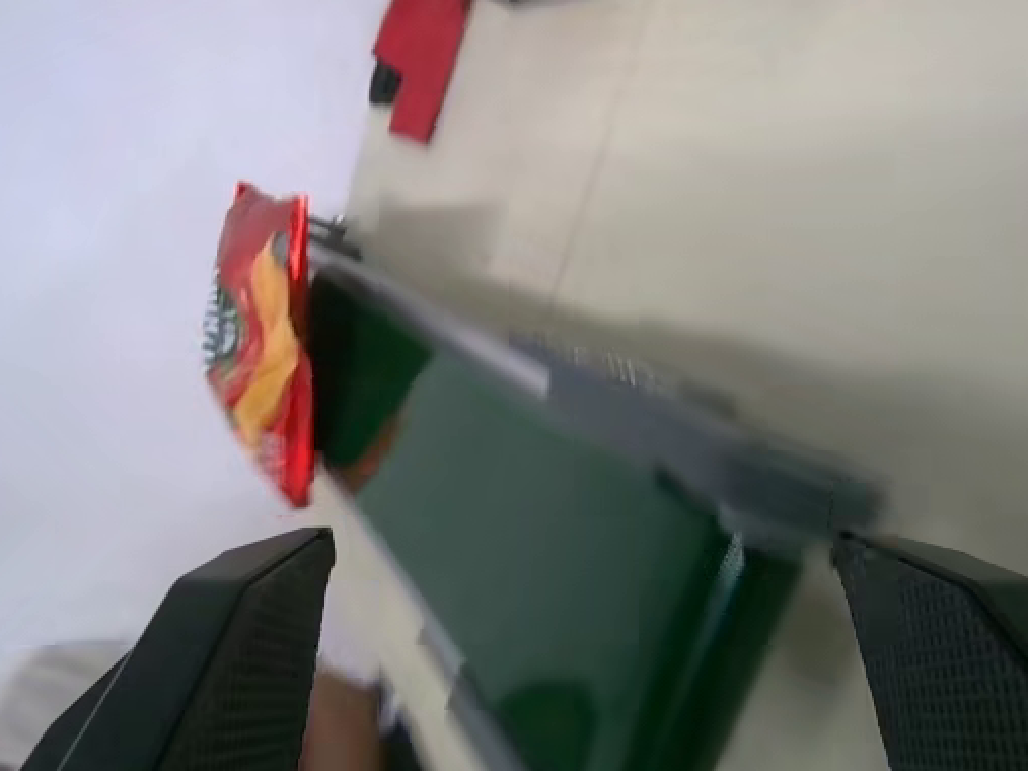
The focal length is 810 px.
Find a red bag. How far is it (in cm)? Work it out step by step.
Position in the image: (264, 341)
Endpoints: (259, 189), (259, 467)
Span in the image = 467 - 189 = 278 px
Physical span ≈ 15.0 cm
Distance from the camera = focal length * physical span / span in the image = 810 * 15.0 / 278 = 43.7 cm
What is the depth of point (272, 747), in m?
0.078
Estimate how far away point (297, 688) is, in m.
0.088
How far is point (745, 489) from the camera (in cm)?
13.3
